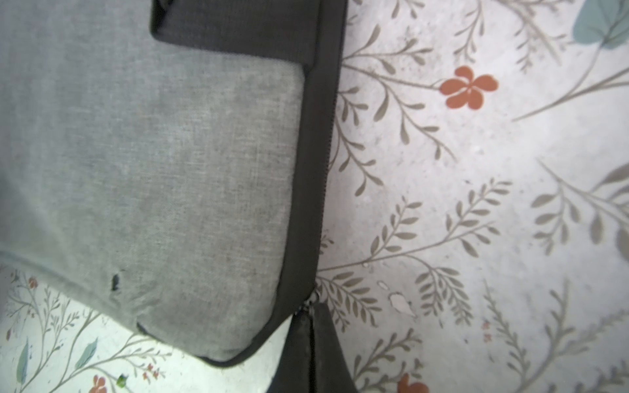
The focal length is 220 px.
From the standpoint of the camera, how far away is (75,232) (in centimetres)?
11.4

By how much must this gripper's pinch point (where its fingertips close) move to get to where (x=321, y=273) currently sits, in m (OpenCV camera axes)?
(0.004, -0.016, 0.007)

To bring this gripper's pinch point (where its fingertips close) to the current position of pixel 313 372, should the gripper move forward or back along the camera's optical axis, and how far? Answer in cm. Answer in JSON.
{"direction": "back", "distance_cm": 2.8}

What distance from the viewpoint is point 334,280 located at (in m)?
0.100

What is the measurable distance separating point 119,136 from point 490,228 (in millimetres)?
152

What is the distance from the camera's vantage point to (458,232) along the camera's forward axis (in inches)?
3.42

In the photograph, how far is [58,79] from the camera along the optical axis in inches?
4.01

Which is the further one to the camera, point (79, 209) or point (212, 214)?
point (79, 209)

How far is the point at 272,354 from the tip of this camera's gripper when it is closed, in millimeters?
31

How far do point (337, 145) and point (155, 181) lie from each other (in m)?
0.078

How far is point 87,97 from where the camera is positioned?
0.314 ft

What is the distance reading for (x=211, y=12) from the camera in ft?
0.253

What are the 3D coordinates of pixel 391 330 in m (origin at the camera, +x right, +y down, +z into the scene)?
(0.033, 0.053, 0.091)

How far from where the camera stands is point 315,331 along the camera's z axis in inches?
3.02

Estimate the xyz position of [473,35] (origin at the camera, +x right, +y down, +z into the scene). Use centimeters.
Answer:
(6.8, -6.1, 9.2)

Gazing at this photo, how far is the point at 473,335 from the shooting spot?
8.2 centimetres

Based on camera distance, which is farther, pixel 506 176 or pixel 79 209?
pixel 79 209

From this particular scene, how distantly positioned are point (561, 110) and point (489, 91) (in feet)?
0.077

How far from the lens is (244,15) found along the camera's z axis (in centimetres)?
7.7

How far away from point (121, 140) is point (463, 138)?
14.0cm

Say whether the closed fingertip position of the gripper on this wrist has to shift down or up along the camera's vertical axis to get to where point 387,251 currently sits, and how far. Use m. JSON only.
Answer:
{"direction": "up", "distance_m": 0.028}

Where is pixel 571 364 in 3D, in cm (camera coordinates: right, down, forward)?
(8.6, 5.3, 7.3)

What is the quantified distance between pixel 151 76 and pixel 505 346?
16.2cm

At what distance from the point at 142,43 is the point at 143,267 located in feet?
0.286

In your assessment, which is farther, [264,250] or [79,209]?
[79,209]
